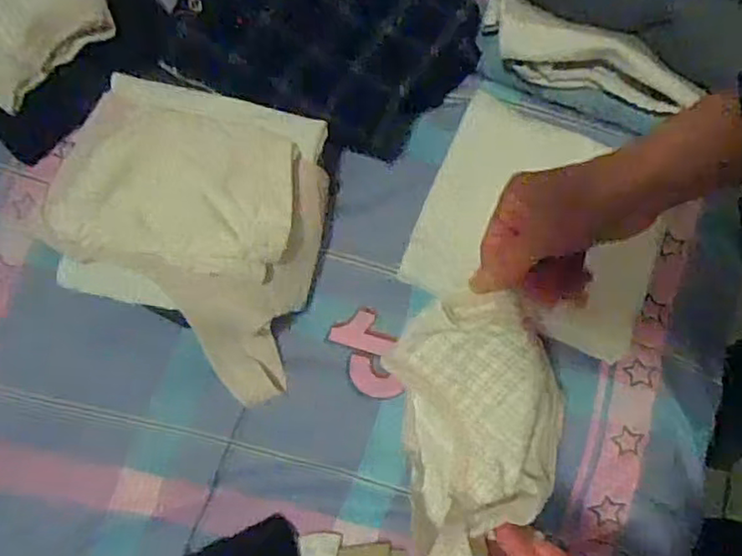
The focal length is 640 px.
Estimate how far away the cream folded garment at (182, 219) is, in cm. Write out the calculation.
Edges: (315, 119), (240, 402)
Actual size ≈ 26.7 cm
Size in the image = √((315 − 240)² + (402 − 119)²) = 293 px
Distance from the camera = focal length × actual size / size in the image = 640 × 26.7 / 293 = 58.3 cm
